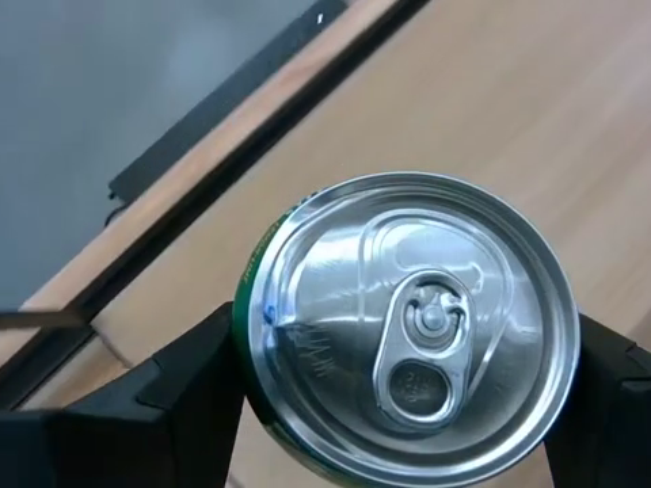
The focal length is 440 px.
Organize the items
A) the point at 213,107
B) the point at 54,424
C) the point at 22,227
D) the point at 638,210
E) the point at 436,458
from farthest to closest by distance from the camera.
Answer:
1. the point at 22,227
2. the point at 213,107
3. the point at 638,210
4. the point at 436,458
5. the point at 54,424

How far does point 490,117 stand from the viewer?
23.2 centimetres

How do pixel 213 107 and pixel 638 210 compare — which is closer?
pixel 638 210

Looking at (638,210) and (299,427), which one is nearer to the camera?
(299,427)

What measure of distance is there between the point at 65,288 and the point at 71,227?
101.6 cm

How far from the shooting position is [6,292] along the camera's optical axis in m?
1.10

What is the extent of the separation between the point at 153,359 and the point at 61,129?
1317 millimetres

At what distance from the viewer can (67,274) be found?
0.25 metres

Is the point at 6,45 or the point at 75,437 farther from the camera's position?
the point at 6,45

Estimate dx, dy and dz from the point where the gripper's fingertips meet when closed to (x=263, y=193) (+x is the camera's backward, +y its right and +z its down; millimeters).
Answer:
(-113, -41, -46)

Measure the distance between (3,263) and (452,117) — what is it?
1.26 m

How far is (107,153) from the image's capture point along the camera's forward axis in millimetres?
1147

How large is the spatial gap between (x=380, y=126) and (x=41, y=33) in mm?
1363

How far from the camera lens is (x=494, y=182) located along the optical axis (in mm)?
227

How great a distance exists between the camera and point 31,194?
113.3cm

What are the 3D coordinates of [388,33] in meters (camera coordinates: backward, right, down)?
(-0.243, 0.035, -0.117)

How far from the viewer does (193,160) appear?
0.26 metres

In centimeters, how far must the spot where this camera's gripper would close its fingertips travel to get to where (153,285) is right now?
14.1

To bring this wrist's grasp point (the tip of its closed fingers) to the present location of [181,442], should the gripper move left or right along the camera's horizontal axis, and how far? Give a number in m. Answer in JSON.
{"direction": "left", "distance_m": 0.028}

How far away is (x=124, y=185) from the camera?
0.61 metres

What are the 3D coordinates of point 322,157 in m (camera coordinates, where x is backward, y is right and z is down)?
(-0.226, -0.002, -0.044)

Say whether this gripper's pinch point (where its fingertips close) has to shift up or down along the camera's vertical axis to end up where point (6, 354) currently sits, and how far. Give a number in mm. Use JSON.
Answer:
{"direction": "down", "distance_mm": 41}

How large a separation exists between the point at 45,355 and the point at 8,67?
1293 mm

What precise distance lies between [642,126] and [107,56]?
1.30m

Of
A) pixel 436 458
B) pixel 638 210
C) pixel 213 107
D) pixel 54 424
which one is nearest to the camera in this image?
pixel 54 424

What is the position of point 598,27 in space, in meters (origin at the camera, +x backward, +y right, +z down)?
(-0.240, 0.150, -0.119)

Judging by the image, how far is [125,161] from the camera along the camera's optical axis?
3.745ft
